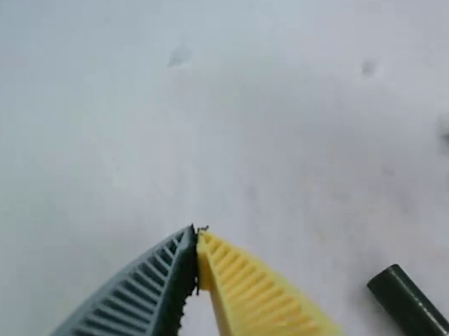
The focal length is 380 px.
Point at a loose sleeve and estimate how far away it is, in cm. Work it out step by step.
Pixel: (409, 306)
Opposite edges: (394, 319), (423, 294)
Apparent span = sqrt((423 - 394)^2 + (319 - 294)^2) = 38 px
Physical span ≈ 1.7 cm
Depth = focal length * physical span / apparent span = 380 * 1.7 / 38 = 17.0 cm
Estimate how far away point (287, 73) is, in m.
0.27
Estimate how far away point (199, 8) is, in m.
0.33
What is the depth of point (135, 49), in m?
0.30
